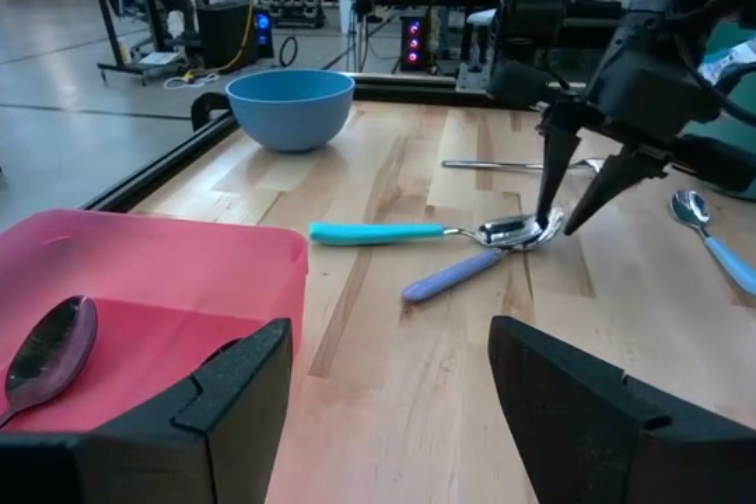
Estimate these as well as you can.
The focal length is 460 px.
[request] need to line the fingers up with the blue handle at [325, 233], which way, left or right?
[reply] Left.
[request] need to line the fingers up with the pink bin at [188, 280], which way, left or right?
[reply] Left.
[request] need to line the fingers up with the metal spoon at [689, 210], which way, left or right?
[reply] Right.
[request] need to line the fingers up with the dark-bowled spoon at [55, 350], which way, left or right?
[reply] Left.
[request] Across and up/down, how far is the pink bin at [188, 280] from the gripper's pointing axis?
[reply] Left 11.7 cm / down 6.1 cm.
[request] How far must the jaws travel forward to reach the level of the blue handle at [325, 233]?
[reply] 25.5 cm.
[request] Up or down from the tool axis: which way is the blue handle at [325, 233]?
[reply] Down.
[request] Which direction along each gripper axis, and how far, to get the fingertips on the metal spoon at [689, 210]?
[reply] Right 28.9 cm / down 4.2 cm / forward 29.1 cm.
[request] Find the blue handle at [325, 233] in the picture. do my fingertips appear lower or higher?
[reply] Lower.
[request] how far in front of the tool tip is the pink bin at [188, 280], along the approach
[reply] 17.7 cm.
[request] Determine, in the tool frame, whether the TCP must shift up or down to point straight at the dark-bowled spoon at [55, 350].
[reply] Down.
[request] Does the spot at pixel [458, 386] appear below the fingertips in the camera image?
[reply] Yes.
